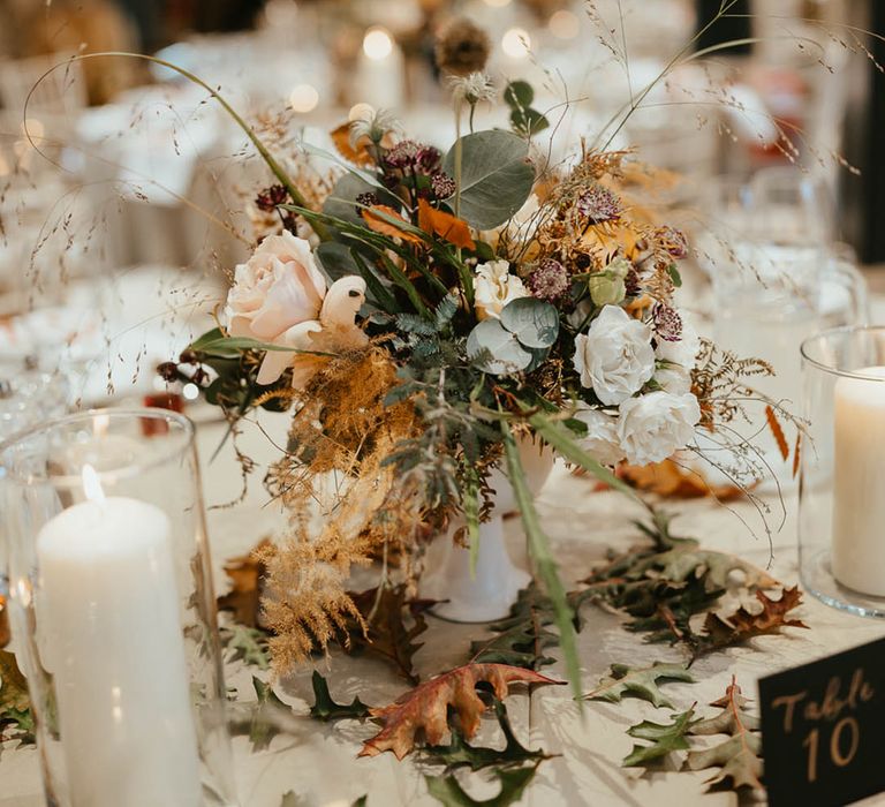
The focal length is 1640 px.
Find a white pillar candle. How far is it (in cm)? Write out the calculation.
Location: (118, 656)
Endpoints: (99, 495), (138, 806)
Size in pixels = sqrt((138 - 99)^2 + (806 - 495)^2) = 313 px
Physical size ≈ 16.6 cm
Distance from the camera = focal length * physical size / size in pixels = 1640 * 16.6 / 313 = 87.0 cm
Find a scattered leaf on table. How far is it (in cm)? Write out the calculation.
Location: (438, 706)
Endpoints: (360, 752), (551, 678)
Size in pixels = sqrt((551 - 360)^2 + (752 - 678)^2) = 205 px
Physical size ≈ 12.3 cm
Distance from the camera = focal length * physical size / size in pixels = 1640 * 12.3 / 205 = 98.4 cm
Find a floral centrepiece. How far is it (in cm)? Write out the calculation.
Location: (449, 348)
Endpoints: (265, 551), (638, 168)
Size in pixels = sqrt((638 - 265)^2 + (551 - 168)^2) = 535 px
Physical size ≈ 32.7 cm
Distance from the camera = focal length * physical size / size in pixels = 1640 * 32.7 / 535 = 100.2 cm
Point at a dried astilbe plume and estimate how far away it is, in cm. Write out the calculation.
Location: (338, 499)
Endpoints: (282, 672), (375, 345)
Size in pixels = sqrt((375 - 282)^2 + (672 - 345)^2) = 340 px
Physical size ≈ 20.4 cm
Distance from the camera = focal length * physical size / size in pixels = 1640 * 20.4 / 340 = 98.4 cm
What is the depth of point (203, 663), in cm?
91.1
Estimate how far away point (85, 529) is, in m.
0.856
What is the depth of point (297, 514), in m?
0.985
